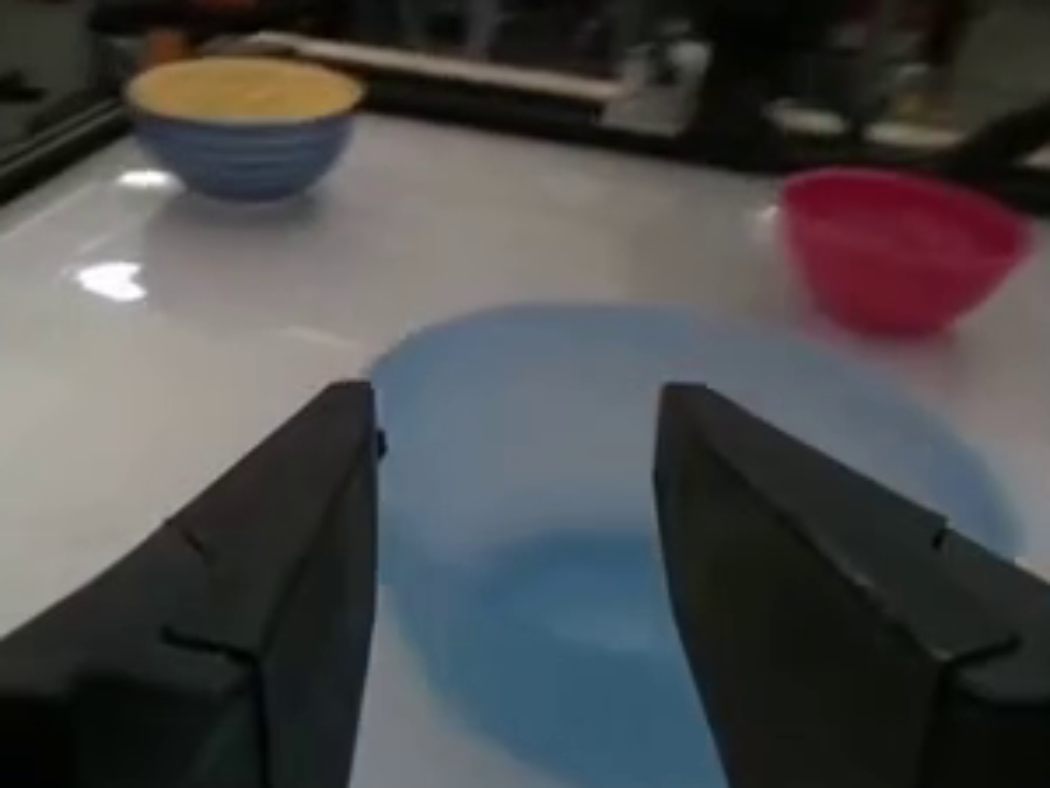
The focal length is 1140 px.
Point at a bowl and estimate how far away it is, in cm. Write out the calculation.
Pixel: (243, 124)
Edges: (138, 129), (351, 129)
Span in the image = 351 - 138 = 213 px
Physical span: about 10.7 cm
Distance = focal length * physical span / span in the image = 1140 * 10.7 / 213 = 57.3 cm
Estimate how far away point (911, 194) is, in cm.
56.2
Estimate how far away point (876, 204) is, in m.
0.564
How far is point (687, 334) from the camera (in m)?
0.366
